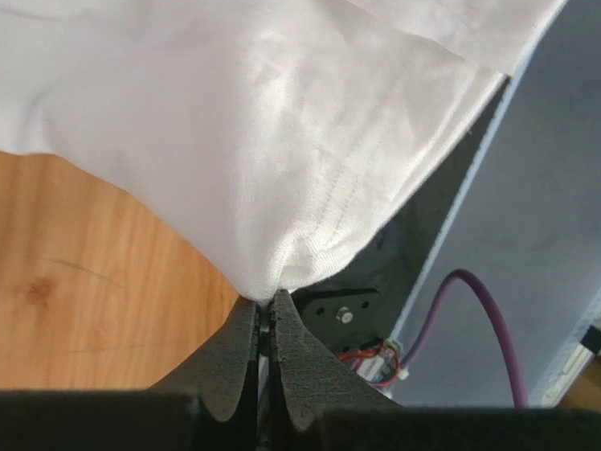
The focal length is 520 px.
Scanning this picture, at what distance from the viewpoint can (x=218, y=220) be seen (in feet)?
0.426

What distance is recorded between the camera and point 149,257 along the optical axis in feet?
0.849

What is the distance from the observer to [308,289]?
33.6cm

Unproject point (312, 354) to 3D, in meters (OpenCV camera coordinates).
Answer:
(0.002, 0.023, 0.095)

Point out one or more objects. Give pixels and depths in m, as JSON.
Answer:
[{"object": "white t-shirt", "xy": [266, 143], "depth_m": 0.134}]

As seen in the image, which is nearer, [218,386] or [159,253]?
[218,386]

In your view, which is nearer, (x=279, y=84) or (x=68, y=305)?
(x=279, y=84)

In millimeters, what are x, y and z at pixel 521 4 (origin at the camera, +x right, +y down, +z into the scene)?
(59, -60, 145)

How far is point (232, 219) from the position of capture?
0.128 metres

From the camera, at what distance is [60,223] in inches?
8.80

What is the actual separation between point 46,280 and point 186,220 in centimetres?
13.3

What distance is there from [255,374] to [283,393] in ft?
0.039

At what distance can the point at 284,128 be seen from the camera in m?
0.138

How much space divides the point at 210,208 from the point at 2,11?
0.106 meters

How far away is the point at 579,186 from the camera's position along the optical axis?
461mm

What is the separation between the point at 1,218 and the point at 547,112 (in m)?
0.349

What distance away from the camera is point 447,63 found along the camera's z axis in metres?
0.153

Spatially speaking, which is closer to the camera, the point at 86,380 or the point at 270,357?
the point at 270,357
